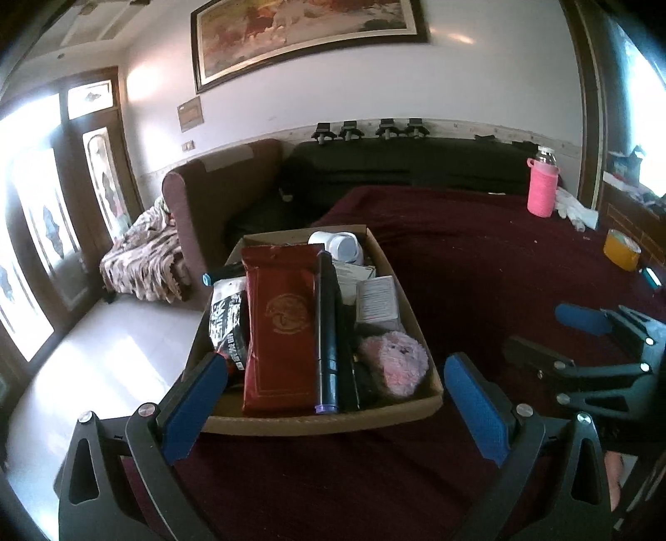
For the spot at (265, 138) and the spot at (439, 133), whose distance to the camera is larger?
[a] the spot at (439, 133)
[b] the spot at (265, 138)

[b] the spot at (265, 138)

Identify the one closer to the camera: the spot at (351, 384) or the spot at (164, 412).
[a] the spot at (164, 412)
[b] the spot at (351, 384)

[a] the spot at (164, 412)

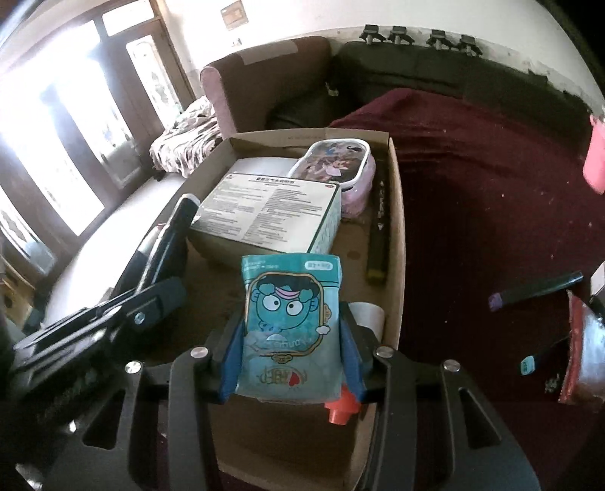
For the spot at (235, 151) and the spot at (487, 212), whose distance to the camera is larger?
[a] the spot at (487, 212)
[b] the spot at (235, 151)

[b] the spot at (235, 151)

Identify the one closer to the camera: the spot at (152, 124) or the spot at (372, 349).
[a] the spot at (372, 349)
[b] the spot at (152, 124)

[a] the spot at (372, 349)

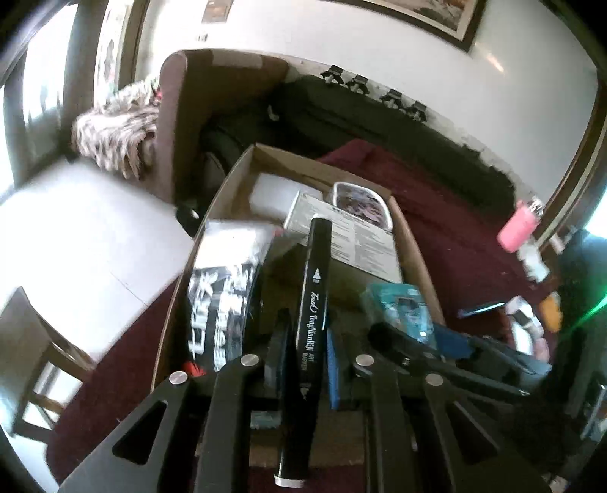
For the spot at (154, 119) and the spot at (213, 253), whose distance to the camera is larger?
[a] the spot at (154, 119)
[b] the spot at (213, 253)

[a] the spot at (154, 119)

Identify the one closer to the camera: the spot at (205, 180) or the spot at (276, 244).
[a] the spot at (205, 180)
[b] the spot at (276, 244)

[b] the spot at (276, 244)

